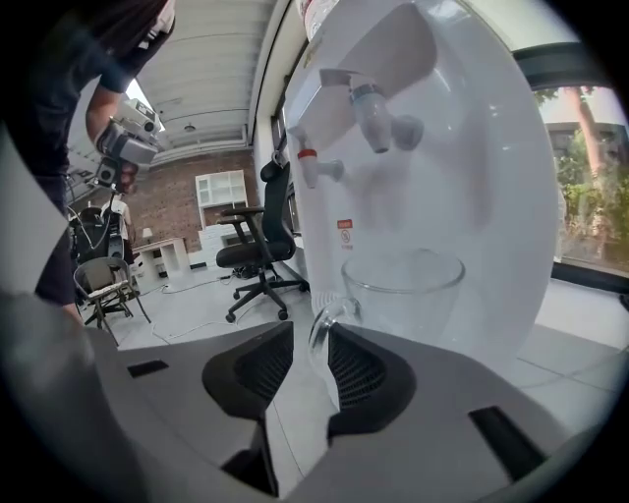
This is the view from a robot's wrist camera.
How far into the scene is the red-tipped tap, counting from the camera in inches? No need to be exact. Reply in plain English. Measured from the camera, the red-tipped tap is 7 inches away.
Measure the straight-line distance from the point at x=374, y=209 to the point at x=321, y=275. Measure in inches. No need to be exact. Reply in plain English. The estimated distance from the point at x=321, y=275 to the point at x=374, y=209 is 6 inches.
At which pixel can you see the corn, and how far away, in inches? I don't see the corn anywhere in the frame.
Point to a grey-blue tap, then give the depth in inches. x=377, y=117, 3 inches
